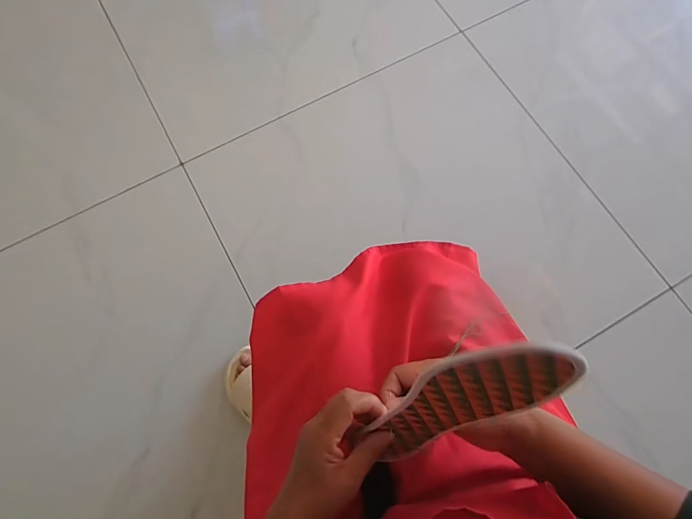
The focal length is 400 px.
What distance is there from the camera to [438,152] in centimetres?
94.5

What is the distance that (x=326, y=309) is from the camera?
1.494ft

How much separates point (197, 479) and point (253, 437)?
0.41m

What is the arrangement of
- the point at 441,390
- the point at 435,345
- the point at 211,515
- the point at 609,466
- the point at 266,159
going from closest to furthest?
the point at 441,390 < the point at 609,466 < the point at 435,345 < the point at 211,515 < the point at 266,159

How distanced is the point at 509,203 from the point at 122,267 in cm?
87.5

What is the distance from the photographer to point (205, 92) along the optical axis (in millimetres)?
1036

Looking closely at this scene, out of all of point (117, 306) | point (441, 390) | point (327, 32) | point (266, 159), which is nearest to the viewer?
point (441, 390)

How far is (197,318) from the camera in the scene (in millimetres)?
864

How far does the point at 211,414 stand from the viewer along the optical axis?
31.54 inches

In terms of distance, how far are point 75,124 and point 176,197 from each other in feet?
1.60

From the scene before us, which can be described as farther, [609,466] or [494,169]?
[494,169]

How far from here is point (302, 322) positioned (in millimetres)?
457

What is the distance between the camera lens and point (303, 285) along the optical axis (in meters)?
0.50

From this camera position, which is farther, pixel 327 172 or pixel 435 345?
pixel 327 172

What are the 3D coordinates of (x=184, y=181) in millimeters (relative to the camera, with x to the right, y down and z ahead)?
(-379, -184, 945)

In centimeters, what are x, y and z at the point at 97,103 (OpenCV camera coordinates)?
(-71.0, -44.5, 115.1)

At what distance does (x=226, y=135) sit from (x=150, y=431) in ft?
2.21

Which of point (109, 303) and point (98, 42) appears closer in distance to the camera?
point (109, 303)

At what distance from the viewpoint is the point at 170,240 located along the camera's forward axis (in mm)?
913

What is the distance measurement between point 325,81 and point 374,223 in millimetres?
382

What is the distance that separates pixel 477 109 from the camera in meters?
0.97

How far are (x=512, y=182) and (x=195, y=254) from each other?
2.437ft

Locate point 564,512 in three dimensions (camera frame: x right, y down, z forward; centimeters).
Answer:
(15.3, 17.7, 28.1)
